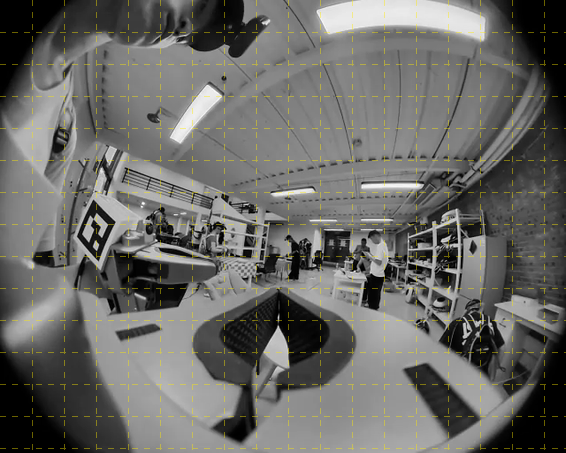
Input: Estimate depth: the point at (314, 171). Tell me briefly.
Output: Around 2.63 m.
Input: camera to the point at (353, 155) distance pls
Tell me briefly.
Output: Roughly 2.03 m from the viewpoint.
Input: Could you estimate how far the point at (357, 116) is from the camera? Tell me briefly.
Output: Roughly 1.28 m from the viewpoint.
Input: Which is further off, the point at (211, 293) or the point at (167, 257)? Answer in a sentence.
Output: It's the point at (211, 293).
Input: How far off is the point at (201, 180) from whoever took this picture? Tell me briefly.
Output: About 3.44 m.
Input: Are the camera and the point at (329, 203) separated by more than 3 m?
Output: yes
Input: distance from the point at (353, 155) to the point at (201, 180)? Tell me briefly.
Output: About 3.87 m apart.
